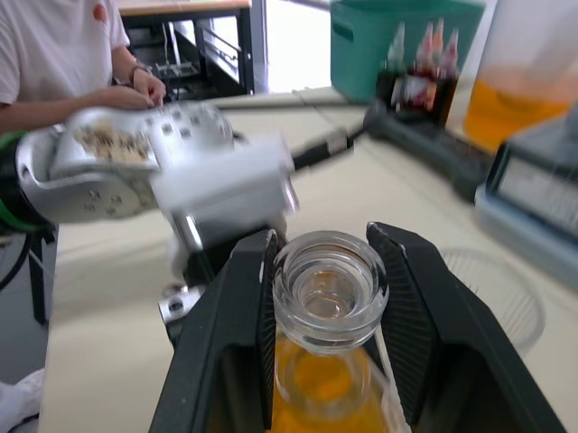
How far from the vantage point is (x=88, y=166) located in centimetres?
18.2

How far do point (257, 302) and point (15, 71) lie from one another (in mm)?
952

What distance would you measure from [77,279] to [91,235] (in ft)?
0.18

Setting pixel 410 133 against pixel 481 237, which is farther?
pixel 410 133

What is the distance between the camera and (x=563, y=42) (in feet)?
1.29

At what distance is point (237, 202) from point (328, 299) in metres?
0.05

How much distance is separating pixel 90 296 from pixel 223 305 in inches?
10.92

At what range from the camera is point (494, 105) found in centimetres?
47.4

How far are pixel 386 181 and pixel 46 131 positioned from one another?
34.8 centimetres

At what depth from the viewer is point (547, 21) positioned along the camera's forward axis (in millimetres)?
390

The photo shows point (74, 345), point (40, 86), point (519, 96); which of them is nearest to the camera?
point (74, 345)

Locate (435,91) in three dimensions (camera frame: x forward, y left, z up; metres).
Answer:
(0.503, -0.211, 0.174)

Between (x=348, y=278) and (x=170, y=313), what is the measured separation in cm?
9.3

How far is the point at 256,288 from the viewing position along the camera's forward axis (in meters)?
0.07

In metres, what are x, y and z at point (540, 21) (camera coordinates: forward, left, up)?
(0.394, -0.284, 0.217)

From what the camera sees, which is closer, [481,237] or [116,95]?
[481,237]

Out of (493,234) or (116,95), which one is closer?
(493,234)

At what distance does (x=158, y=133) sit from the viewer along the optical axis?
193 millimetres

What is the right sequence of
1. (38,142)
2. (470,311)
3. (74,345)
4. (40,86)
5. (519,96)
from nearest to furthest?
(470,311) < (38,142) < (74,345) < (519,96) < (40,86)

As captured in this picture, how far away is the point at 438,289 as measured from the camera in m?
0.07

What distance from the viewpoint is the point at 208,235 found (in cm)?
12.6

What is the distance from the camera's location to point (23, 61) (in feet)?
2.53

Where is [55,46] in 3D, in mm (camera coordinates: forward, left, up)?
(798, 534, 381)
